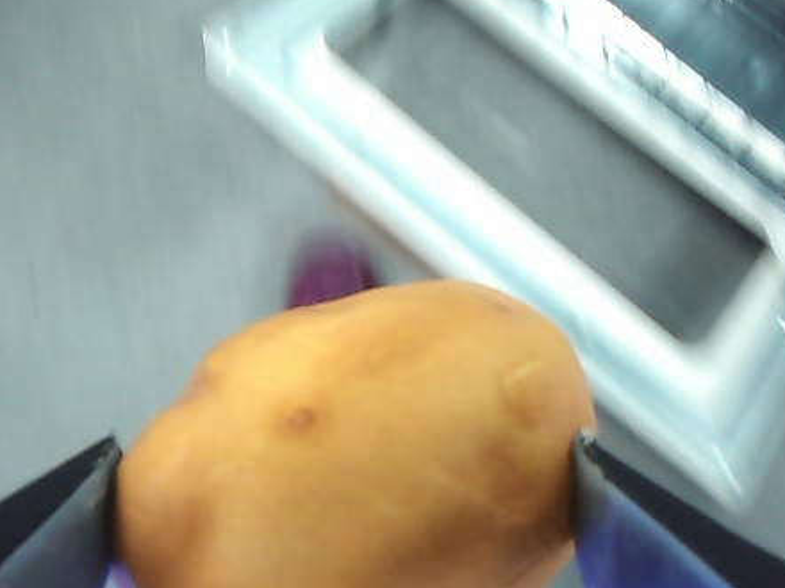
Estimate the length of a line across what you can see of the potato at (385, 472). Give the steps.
True size ≈ 7.8 cm
Edges: (120, 579), (587, 392)
Apparent size = √((587 − 120)² + (579 − 392)²) = 503 px
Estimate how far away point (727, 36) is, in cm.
39.0
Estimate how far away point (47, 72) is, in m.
0.394
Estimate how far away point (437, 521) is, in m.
0.107
